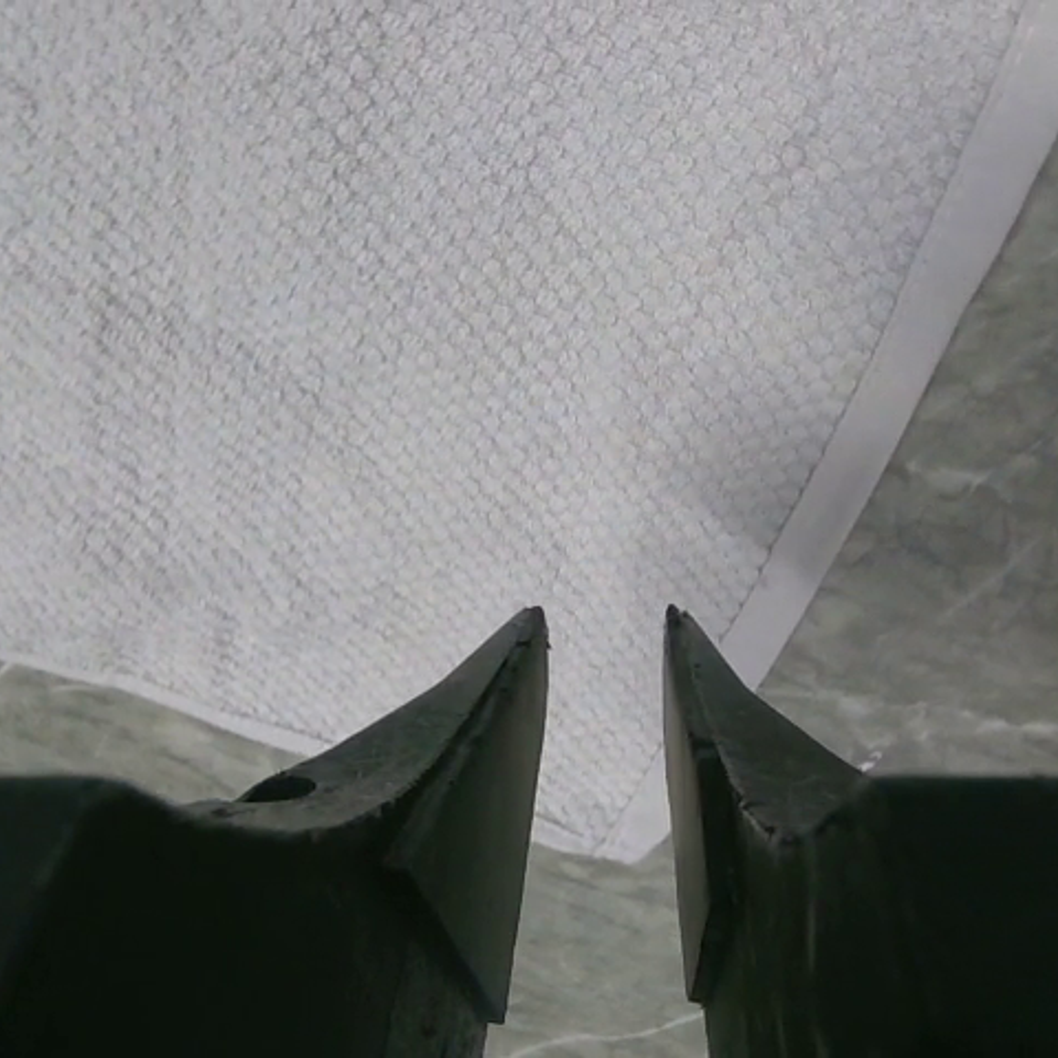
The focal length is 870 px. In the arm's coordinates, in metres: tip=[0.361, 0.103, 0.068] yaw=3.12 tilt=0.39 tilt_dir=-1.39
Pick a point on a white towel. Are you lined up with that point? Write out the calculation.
White towel: at (347, 329)
Going straight down, the gripper lands at: (631, 495)
Gap right in the image ≈ -0.060 m
Gap up in the image ≈ 0.038 m
Image right, in the arm's axes = (cos(yaw), sin(yaw)) = (cos(3.12), sin(3.12)) = (-1.000, 0.022)
Image up, in the arm's axes = (-sin(yaw), cos(yaw)) = (-0.022, -1.000)
Move = gap right × image right + gap up × image up = -0.060 × (-1.000, 0.022) + 0.038 × (-0.022, -1.000) = (0.059, -0.039) m
Goal = tip + move = (0.361, 0.103) + (0.059, -0.039) = (0.420, 0.064) m
Distance to move = √(0.059² + (-0.039)²) = 0.071 m
Lined up (within 0.02 m)? 0.071 ≥ 0.02, so no
